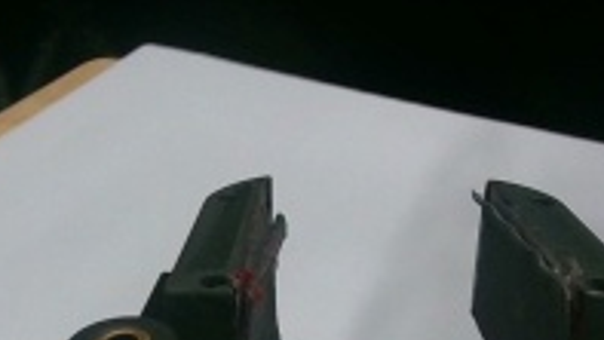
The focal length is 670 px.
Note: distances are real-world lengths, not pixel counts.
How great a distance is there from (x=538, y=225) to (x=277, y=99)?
53.5 centimetres

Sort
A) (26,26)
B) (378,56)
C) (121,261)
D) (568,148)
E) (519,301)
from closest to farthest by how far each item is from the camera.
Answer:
1. (519,301)
2. (121,261)
3. (568,148)
4. (378,56)
5. (26,26)

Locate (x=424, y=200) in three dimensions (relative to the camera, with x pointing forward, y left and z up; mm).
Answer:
(494, -92, -23)

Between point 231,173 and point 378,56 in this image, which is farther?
point 378,56

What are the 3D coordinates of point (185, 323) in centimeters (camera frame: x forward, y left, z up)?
(7.5, 1.3, -1.7)

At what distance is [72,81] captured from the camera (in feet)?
2.162

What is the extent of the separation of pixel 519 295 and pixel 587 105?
3.937 ft

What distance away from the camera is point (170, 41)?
59.12 inches

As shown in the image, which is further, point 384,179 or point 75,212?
point 384,179

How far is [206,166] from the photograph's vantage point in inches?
20.28

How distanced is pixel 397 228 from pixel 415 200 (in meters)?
0.039

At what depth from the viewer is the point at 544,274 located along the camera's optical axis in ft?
0.263

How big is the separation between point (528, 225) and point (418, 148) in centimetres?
47.3

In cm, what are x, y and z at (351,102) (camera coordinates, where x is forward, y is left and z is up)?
(62.2, -4.6, 6.2)

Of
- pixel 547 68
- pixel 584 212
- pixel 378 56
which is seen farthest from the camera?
pixel 378 56

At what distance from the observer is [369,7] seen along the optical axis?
1.260 meters

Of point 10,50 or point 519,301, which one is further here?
point 10,50

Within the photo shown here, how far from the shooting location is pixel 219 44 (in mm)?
1451

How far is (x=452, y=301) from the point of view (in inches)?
15.91

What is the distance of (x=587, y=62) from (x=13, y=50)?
122.7 cm

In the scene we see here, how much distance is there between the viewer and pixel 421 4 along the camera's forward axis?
121.1cm

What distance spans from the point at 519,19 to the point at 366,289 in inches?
34.35

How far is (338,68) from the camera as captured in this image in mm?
1354
